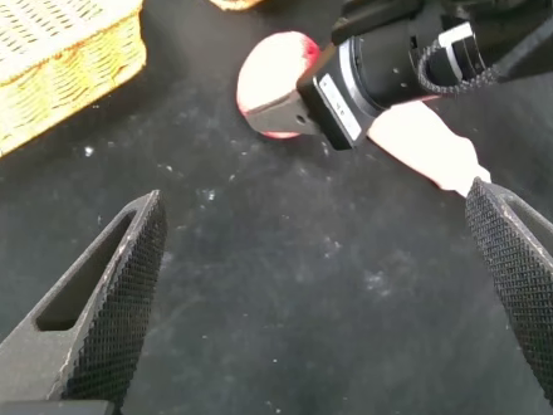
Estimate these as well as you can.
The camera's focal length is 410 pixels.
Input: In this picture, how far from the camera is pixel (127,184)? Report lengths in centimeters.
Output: Pixel (127,184) sits about 28.9 centimeters away.
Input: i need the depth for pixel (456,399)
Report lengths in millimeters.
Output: Pixel (456,399) sits about 287 millimeters away.
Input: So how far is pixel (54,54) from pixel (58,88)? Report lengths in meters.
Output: Looks like 0.034 meters.
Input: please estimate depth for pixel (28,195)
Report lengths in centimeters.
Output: Estimated at 27.0 centimeters.
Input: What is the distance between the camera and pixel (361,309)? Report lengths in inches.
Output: Pixel (361,309) sits about 11.6 inches away.
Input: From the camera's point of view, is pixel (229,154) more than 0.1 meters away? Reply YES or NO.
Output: YES
